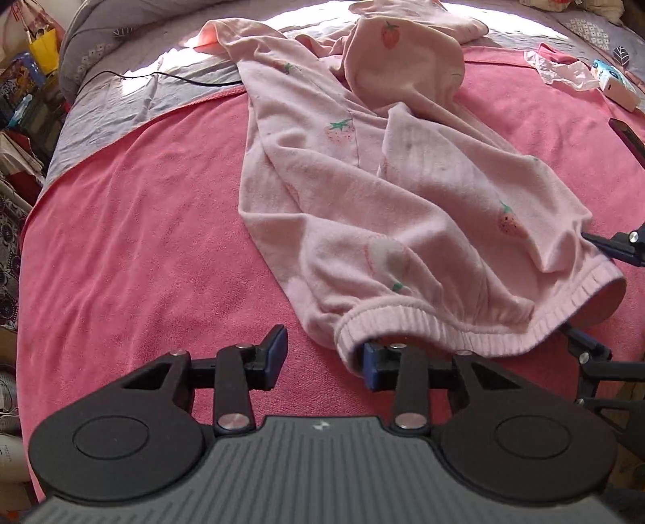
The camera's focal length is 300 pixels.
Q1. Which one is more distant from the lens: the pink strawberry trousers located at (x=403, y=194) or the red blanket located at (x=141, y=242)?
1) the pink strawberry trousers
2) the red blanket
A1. 2

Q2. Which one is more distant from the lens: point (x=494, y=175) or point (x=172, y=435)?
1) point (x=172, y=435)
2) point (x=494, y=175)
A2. 2

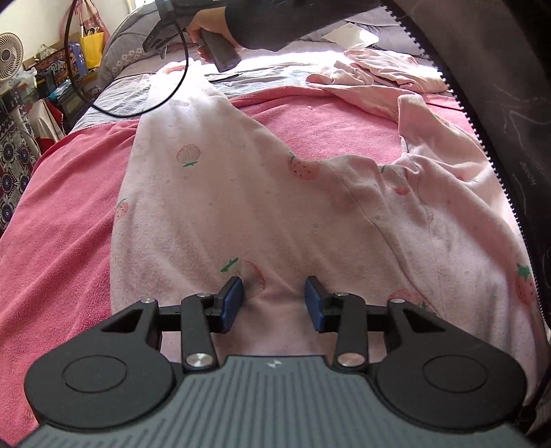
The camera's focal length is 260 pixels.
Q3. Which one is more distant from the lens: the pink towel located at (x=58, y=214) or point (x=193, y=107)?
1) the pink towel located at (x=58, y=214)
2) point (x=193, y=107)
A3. 2

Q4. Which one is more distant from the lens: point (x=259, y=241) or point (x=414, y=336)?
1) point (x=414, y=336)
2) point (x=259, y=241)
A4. 2

